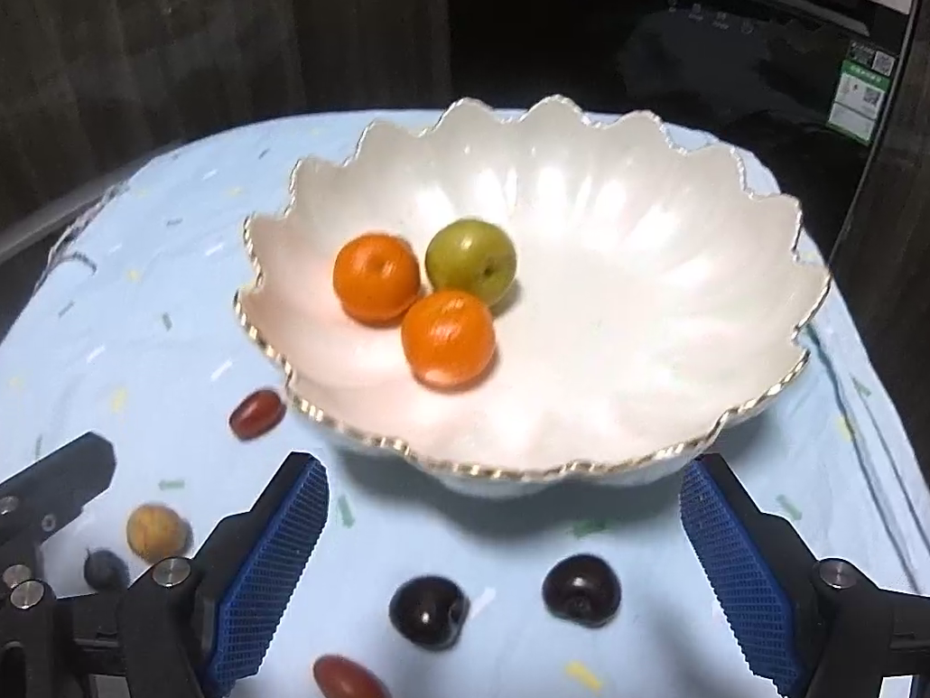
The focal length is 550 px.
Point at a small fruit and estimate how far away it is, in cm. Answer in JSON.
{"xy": [448, 331], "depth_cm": 24.4}
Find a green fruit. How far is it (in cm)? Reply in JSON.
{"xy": [473, 258], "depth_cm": 27.0}
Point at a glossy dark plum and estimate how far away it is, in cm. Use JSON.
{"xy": [583, 589], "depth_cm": 17.5}
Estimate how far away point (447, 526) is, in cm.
21.3
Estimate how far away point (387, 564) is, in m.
0.199
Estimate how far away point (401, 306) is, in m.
0.281
